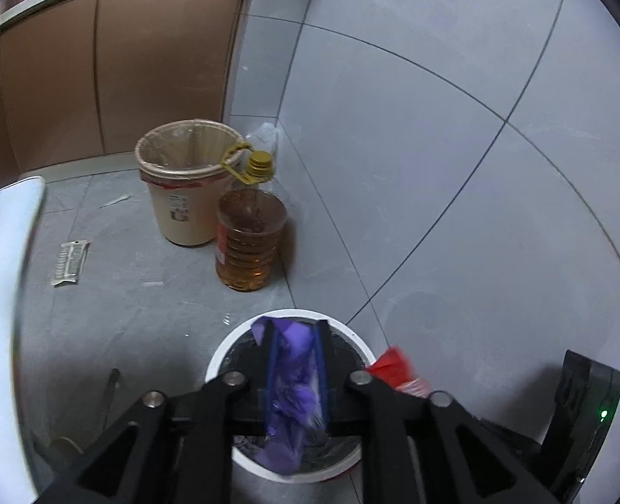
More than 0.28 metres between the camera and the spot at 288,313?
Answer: yes
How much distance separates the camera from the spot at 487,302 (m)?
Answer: Somewhere near 0.199 metres.
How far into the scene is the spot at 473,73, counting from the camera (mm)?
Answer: That's 171 millimetres.
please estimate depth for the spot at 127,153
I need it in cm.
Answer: Roughly 74.7 centimetres from the viewpoint.
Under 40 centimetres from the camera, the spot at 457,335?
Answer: yes
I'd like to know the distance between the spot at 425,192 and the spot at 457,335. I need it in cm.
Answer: Somewhere around 15.4 centimetres.
